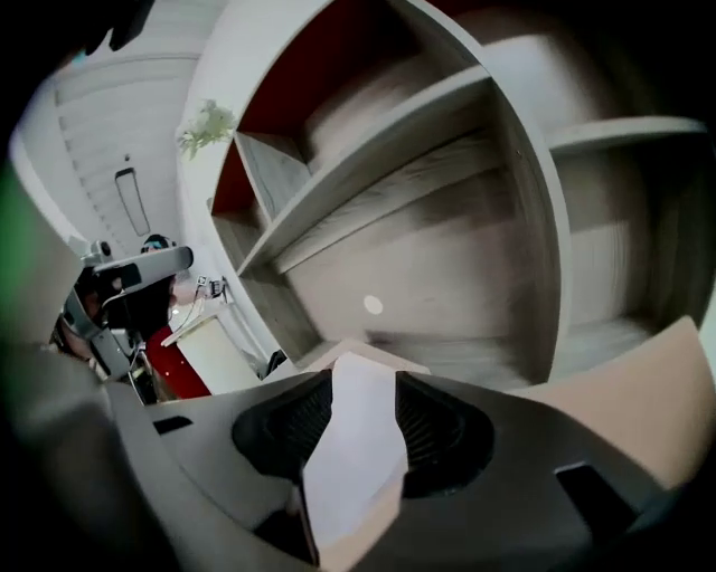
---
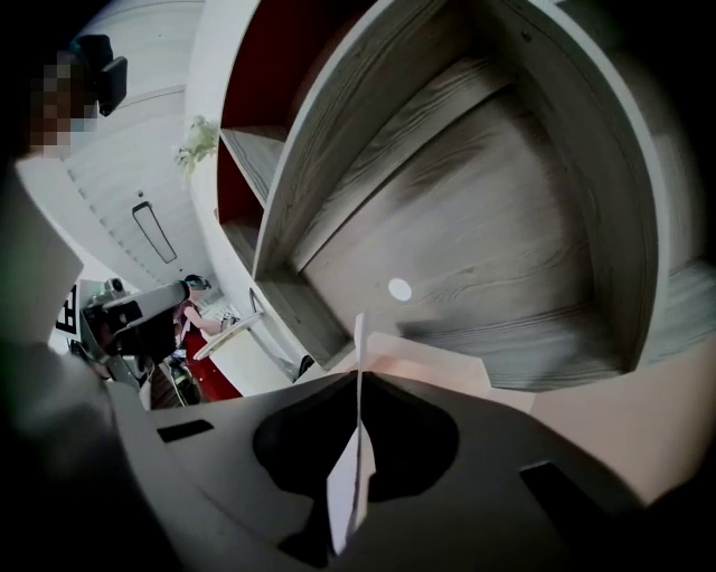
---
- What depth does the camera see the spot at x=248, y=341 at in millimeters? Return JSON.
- {"result_mm": 872}
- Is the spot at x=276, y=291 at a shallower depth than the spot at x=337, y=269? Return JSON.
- {"result": false}
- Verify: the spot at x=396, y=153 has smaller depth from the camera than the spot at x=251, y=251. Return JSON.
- {"result": true}
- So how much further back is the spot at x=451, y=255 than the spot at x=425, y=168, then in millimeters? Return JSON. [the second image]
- {"result_mm": 46}
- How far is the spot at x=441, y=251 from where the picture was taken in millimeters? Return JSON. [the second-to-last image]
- {"result_mm": 254}
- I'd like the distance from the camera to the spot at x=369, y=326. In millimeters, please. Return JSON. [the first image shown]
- {"result_mm": 428}
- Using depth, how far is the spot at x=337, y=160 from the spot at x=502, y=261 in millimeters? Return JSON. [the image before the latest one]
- {"result_mm": 258}
